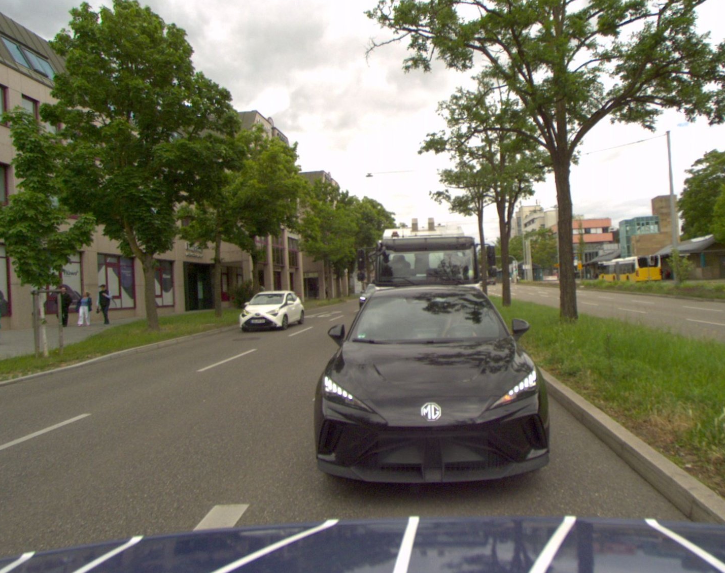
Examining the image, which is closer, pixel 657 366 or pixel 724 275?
pixel 657 366

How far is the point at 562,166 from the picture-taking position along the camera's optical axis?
446 inches

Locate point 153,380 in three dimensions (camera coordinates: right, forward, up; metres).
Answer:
(-3.90, 9.42, -1.80)

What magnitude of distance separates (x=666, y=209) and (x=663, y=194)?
86.8 inches

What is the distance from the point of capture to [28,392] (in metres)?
9.02

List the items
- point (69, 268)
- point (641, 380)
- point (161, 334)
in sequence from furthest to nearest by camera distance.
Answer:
point (161, 334), point (69, 268), point (641, 380)

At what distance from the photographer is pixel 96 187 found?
53.5 ft

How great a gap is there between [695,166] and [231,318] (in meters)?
45.5

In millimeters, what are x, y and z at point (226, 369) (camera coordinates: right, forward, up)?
(-2785, 10227, -1746)

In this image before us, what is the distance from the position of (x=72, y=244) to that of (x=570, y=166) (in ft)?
41.8

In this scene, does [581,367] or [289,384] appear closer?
[581,367]

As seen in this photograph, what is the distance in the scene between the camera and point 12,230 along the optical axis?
38.6 ft

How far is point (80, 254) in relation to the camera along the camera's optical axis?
12537mm

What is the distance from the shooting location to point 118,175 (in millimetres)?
16891

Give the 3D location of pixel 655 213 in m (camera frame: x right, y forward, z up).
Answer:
(43.12, 62.82, 10.61)

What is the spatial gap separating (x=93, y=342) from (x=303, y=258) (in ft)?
100

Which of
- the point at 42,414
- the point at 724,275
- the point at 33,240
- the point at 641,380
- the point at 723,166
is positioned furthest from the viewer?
the point at 724,275

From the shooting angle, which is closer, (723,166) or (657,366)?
(657,366)

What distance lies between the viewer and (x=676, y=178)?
28.6 m

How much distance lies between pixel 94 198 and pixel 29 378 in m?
8.69

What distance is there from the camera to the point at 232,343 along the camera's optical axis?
590 inches

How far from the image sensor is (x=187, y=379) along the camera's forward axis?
938 centimetres

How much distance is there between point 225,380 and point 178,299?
24815 millimetres
